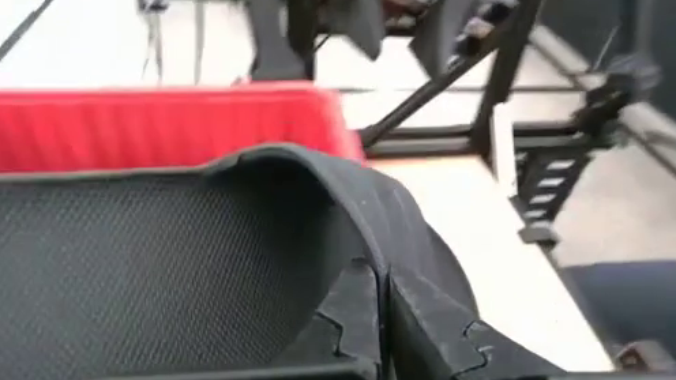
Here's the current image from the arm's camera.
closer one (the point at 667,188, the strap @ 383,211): strap @ 383,211
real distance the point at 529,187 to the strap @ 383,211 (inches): 33.2
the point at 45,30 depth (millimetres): 2883
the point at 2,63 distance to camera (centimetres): 254.1
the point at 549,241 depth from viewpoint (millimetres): 654
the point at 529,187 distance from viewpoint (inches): 34.5
